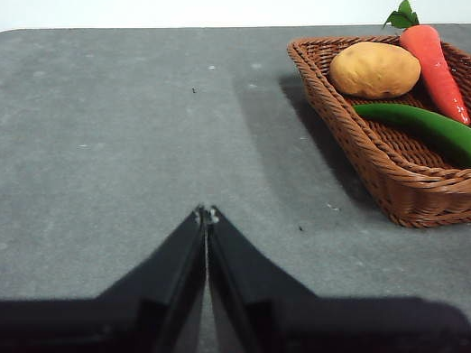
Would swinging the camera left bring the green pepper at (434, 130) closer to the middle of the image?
no
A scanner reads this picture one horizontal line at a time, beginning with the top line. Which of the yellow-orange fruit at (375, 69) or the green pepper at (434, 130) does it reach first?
the yellow-orange fruit
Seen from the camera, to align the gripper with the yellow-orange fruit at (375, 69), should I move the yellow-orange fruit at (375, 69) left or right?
left
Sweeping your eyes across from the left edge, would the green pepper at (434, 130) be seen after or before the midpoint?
after
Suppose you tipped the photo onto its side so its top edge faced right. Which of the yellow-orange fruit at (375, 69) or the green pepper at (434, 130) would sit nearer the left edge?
the green pepper
